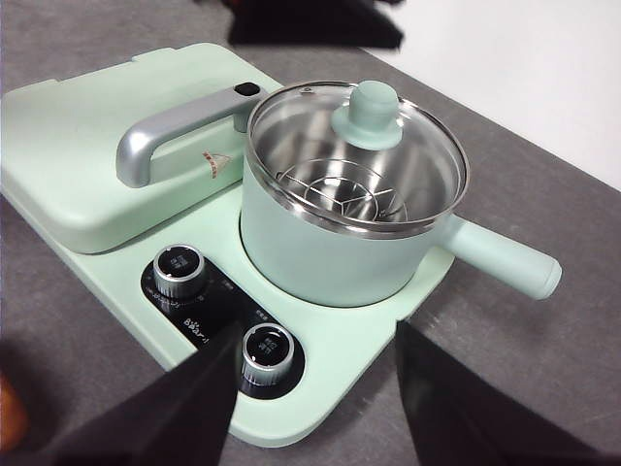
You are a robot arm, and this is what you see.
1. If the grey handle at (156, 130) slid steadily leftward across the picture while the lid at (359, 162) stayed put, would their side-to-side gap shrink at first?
No.
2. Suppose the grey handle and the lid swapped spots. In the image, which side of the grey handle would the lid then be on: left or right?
Left.
